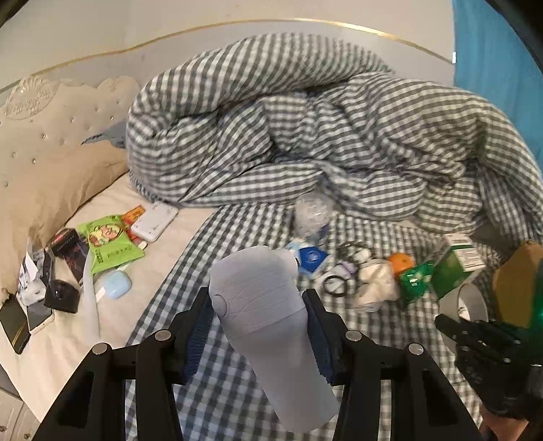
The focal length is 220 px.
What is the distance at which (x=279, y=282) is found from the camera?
9.5 centimetres

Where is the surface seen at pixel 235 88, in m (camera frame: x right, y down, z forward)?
(-0.056, -0.224, 0.323)

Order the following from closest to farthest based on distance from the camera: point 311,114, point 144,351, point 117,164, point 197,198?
point 144,351
point 311,114
point 197,198
point 117,164

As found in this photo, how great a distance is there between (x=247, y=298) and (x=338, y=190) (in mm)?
393

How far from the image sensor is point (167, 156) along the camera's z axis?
0.33m

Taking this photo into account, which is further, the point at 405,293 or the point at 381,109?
the point at 381,109

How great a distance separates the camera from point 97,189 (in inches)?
20.79

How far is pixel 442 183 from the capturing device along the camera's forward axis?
39.8cm

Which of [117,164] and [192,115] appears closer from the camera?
[192,115]

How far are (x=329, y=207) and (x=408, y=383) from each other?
33.5cm

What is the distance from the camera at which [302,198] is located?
372 millimetres

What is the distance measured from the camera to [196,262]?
0.34 m

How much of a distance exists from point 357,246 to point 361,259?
0.04 meters

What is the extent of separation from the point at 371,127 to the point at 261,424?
1.617ft

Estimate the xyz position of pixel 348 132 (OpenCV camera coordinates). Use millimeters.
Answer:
(156, -177, 405)

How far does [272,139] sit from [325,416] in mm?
465

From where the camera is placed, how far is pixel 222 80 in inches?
11.91

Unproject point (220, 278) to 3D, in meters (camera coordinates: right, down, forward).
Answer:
(-0.022, 0.025, 0.094)

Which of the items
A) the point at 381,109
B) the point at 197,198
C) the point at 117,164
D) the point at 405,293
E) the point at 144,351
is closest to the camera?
the point at 144,351

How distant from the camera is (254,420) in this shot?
0.17 meters

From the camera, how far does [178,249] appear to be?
0.38m

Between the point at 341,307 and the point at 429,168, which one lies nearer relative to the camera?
the point at 341,307

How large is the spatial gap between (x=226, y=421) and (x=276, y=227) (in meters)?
0.34
